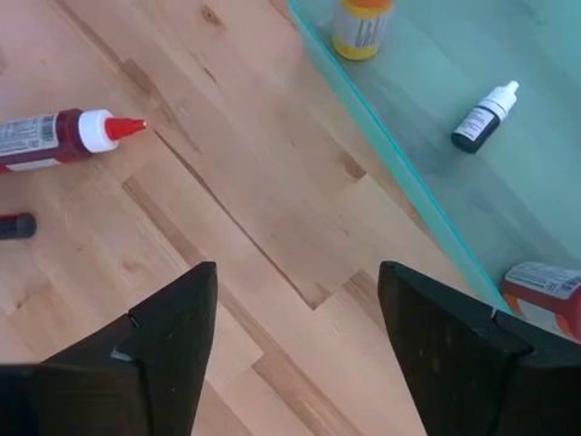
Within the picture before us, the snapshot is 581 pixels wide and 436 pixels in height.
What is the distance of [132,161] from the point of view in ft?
0.908

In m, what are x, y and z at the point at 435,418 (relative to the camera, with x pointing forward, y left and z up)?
(0.086, -0.031, -0.043)

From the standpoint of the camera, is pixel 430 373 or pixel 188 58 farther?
pixel 188 58

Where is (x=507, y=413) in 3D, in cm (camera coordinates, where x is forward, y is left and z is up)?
(6.4, -3.5, -3.1)

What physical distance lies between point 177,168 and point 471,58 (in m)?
0.210

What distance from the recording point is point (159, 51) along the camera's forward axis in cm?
27.7

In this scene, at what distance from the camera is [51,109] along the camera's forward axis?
28.2cm

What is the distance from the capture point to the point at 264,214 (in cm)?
26.9

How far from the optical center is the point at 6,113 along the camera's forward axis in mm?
285

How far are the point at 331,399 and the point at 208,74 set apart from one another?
0.237 metres

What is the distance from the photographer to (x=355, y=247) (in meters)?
0.264

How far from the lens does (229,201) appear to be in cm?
27.1

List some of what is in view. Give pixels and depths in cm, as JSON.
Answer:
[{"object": "orange-capped bottle", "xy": [362, 27], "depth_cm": 21.7}]

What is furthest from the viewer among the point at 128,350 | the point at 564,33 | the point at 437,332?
the point at 564,33

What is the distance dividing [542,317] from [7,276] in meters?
0.350

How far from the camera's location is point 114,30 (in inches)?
11.01

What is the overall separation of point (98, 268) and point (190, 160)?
0.103 meters

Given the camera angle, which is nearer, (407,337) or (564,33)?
(407,337)
